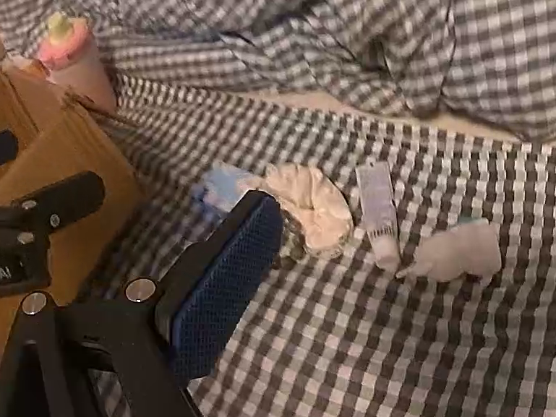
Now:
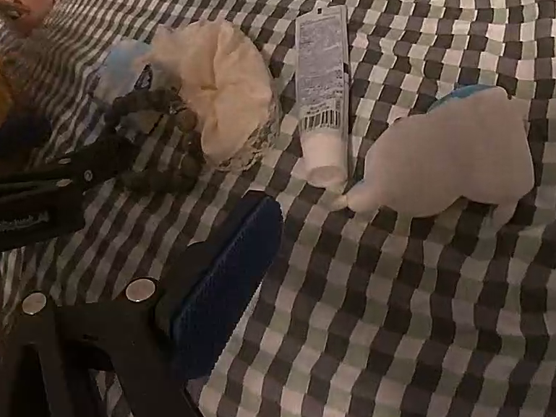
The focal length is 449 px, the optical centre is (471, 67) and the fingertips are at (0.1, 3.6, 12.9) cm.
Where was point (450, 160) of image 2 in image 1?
[456, 254]
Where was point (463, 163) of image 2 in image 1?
[464, 256]
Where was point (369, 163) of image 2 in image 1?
[411, 256]
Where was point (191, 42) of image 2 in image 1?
[294, 180]
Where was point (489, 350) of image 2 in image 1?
[479, 345]
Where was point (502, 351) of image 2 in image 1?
[485, 345]
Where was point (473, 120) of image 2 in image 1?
[469, 235]
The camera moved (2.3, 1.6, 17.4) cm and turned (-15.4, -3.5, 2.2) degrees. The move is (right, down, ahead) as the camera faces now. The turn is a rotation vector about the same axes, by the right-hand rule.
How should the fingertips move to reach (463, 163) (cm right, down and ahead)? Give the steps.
Same point in image 1: (464, 256)
Lens distortion: too large to triangulate
Depth by eye: about 16.0 cm
Right of the camera = (x - centre x) * depth / focal length = (463 - 471) * 16.0 / 449 = -0.3 cm
Down from the camera = (y - centre y) * depth / focal length = (163 - 67) * 16.0 / 449 = 3.4 cm
From the fingertips = (right, down, depth) - fingertips = (-0.3, 3.4, 16.0) - (0.1, 3.6, 12.9) = (-0.4, -0.2, 3.1) cm
Would closing now pinch that exact spot? no
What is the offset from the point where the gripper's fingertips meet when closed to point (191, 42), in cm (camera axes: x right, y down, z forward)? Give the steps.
Same point in image 1: (294, 180)
Lens distortion: too large to triangulate
Depth by eye: about 20.5 cm
Right of the camera: about -14.9 cm
Down from the camera: about -1.4 cm
From the fingertips = (right, down, depth) - fingertips = (-14.9, -1.4, 20.5) - (0.1, 3.6, 12.9) = (-15.0, -5.0, 7.6) cm
Would closing now pinch that exact spot? no
